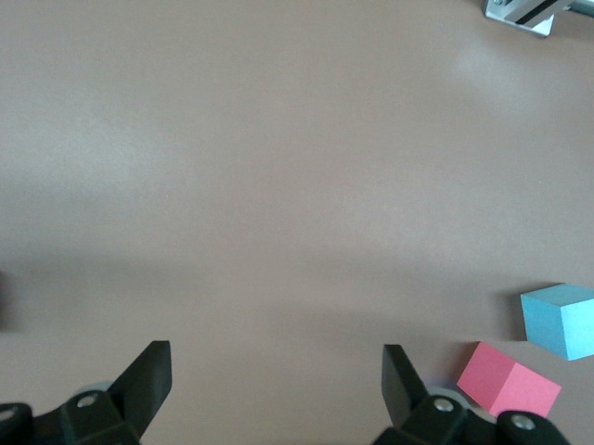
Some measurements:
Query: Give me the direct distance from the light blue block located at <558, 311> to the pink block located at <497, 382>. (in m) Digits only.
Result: 0.097
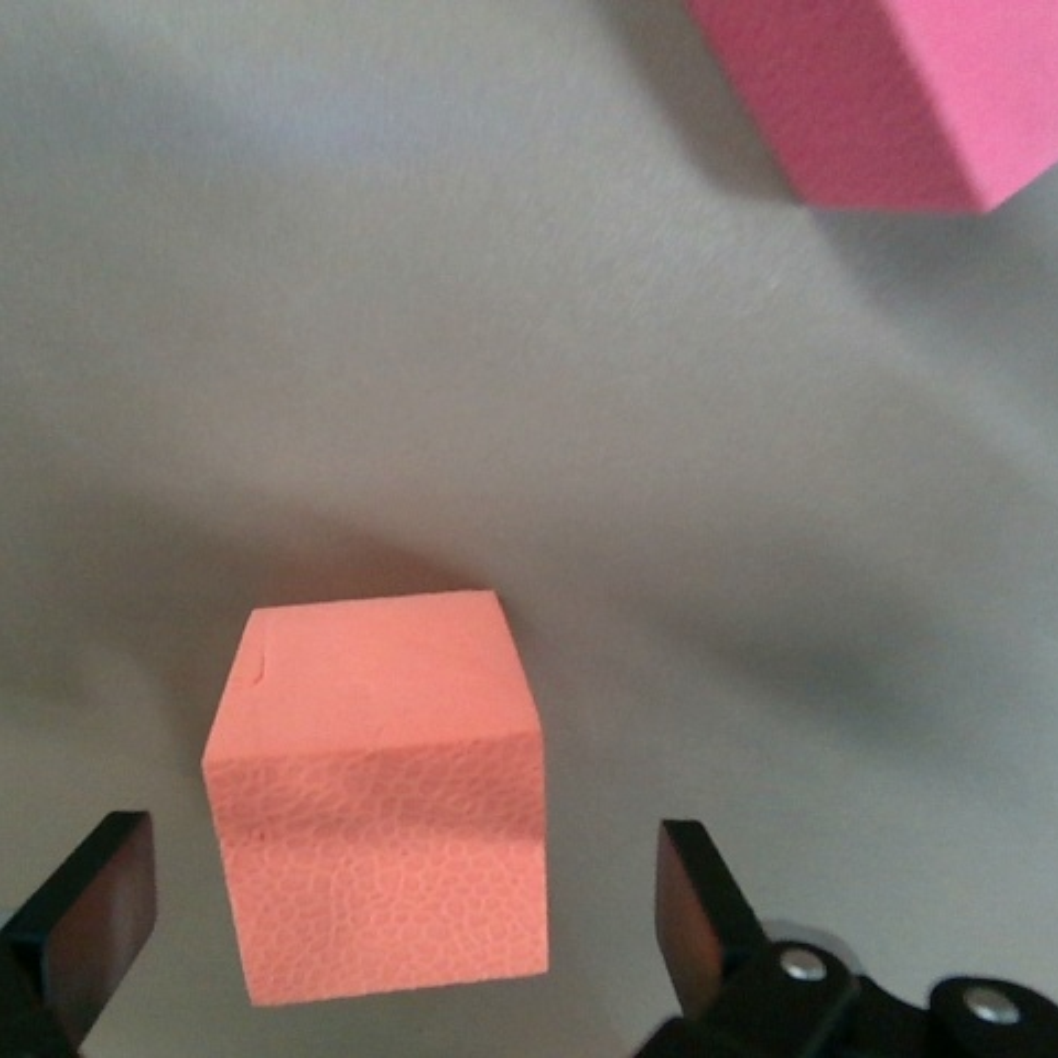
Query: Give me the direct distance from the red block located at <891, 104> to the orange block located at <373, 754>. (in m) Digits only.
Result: 0.131
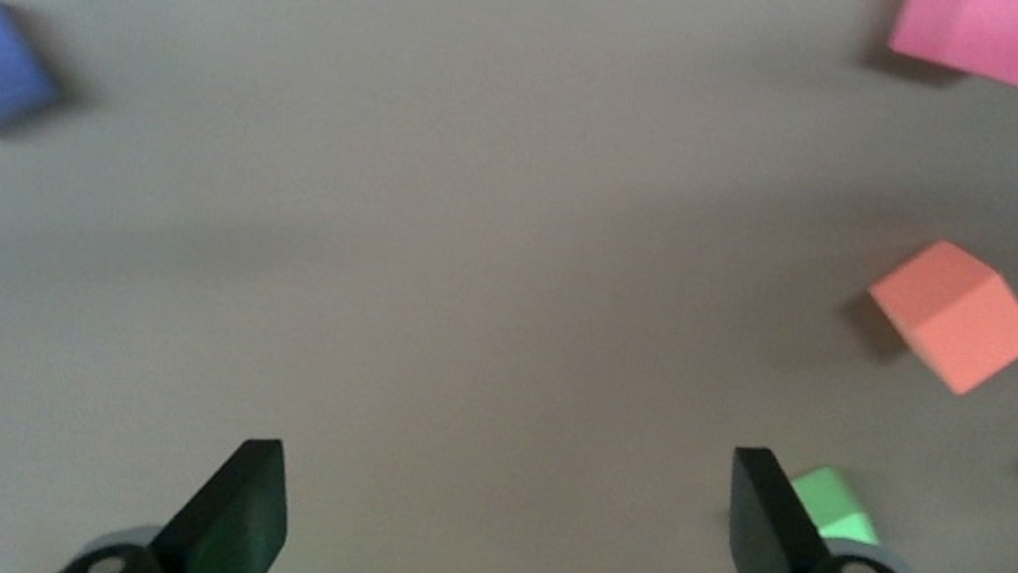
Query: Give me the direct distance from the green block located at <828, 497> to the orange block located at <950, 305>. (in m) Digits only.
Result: 0.167
